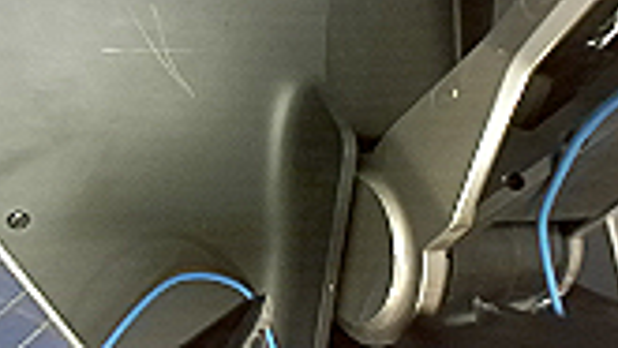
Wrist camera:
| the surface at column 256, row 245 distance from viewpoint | 9.5 in |
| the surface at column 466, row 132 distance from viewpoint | 6.8 in |
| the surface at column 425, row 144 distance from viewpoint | 7.6 in |
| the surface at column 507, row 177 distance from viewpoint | 6.5 in |
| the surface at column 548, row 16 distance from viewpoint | 5.8 in |
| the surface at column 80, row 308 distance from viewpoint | 7.5 in |
